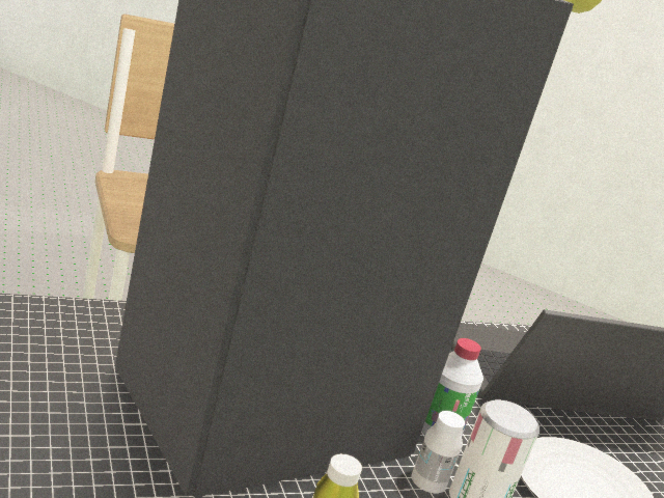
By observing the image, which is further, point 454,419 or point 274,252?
point 454,419

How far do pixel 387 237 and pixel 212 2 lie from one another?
276 mm

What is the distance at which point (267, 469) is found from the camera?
874 mm

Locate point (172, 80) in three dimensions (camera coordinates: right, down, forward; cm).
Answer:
(-16.4, -17.4, 85.4)

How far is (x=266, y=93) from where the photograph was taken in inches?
27.23

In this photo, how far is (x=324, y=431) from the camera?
0.89 metres

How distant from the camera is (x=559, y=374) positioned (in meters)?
1.12

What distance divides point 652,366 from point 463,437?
0.28m

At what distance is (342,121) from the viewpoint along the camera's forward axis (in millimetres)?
715

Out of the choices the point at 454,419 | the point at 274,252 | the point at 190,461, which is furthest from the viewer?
the point at 454,419

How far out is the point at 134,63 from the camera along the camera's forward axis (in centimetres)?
198.7

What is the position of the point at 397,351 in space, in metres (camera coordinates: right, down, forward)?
(0.071, 0.110, 0.892)

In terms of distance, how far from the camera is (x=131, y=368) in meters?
0.96

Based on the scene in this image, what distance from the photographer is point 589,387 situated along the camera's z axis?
1150mm

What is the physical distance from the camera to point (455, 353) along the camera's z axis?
3.334 feet

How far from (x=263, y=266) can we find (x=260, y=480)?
10.46 inches

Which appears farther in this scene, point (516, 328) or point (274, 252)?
point (516, 328)

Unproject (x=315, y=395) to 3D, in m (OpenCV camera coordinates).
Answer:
(-0.017, 0.152, 0.859)

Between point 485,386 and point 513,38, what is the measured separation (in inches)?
21.97

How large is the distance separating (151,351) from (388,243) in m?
0.29

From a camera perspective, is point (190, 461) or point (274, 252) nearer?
point (274, 252)

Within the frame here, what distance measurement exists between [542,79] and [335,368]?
14.02 inches

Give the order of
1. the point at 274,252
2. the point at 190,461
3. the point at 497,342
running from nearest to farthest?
the point at 274,252, the point at 190,461, the point at 497,342
